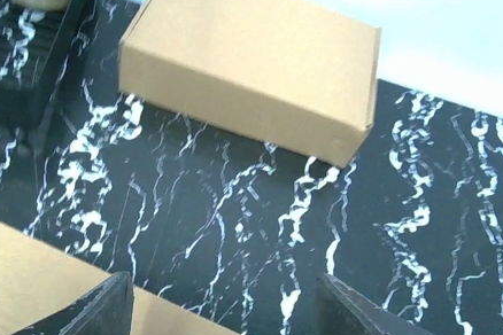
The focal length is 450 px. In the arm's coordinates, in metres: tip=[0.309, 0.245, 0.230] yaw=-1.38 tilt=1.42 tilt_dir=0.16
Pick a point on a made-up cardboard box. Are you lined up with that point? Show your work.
Made-up cardboard box: pixel (252, 55)
Going straight down, the gripper lands at: (204, 327)
Gap right in the image ≈ 0.057 m
Gap up in the image ≈ 0.327 m
Image right, in the arm's axes = (cos(yaw), sin(yaw)) = (cos(-1.38), sin(-1.38)) = (0.190, -0.982)
Image up, in the arm's axes = (-sin(yaw), cos(yaw)) = (0.982, 0.190)
Move = gap right · image right + gap up · image up = 0.057 · (0.190, -0.982) + 0.327 · (0.982, 0.190) = (0.332, 0.006) m
New position = tip + move = (0.309, 0.245) + (0.332, 0.006) = (0.641, 0.251) m
Length of the move = √(0.332² + 0.006²) = 0.332 m
Lined up (within 0.02 m)? 0.332 ≥ 0.02, so no
